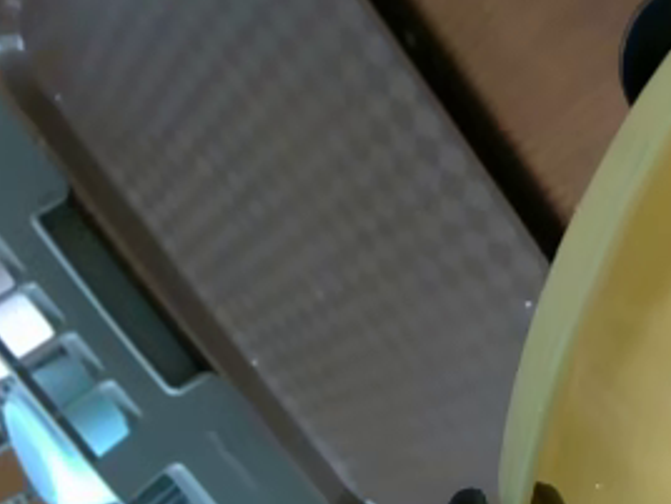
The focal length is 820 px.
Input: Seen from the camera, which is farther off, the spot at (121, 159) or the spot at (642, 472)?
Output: The spot at (121, 159).
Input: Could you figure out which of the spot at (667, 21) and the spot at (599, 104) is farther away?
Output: The spot at (599, 104).
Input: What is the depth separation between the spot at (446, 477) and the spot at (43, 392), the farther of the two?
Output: Around 8.6 cm.
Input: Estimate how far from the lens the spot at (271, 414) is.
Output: Around 56.7 cm.
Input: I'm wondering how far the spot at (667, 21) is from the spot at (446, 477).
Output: Around 32.9 cm.
